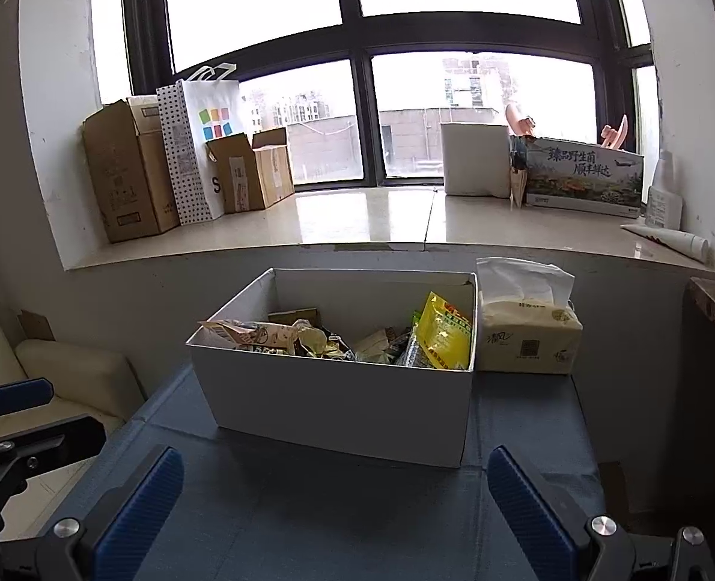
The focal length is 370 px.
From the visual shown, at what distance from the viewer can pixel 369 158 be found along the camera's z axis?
1049 mm

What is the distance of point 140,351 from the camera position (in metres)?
0.81

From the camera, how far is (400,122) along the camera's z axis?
100.6 cm

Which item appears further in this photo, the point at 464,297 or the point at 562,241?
the point at 562,241

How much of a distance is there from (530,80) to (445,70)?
0.25 meters

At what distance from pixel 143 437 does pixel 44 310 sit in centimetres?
90.0

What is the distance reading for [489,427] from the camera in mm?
366

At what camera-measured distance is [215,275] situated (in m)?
0.66

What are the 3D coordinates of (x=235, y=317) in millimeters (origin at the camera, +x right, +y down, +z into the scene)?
(-153, 32, 447)

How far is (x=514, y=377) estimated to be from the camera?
17.24 inches

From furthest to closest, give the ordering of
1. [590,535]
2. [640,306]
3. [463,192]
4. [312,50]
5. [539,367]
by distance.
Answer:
1. [312,50]
2. [463,192]
3. [640,306]
4. [539,367]
5. [590,535]

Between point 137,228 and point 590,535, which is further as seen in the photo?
point 137,228

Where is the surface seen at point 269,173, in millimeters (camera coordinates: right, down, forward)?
(-230, -321, 945)

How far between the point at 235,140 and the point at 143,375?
2.160 ft

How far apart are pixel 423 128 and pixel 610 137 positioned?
1.732ft

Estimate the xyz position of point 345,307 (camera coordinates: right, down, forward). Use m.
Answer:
(-0.016, 0.024, 0.517)

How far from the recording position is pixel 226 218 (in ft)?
2.96

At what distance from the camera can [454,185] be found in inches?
33.46

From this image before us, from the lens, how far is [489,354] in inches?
17.31

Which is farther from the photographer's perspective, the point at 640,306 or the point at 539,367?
the point at 640,306

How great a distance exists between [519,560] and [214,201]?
3.206 feet

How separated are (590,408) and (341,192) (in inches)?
31.93

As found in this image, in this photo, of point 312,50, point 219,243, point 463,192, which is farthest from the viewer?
point 312,50
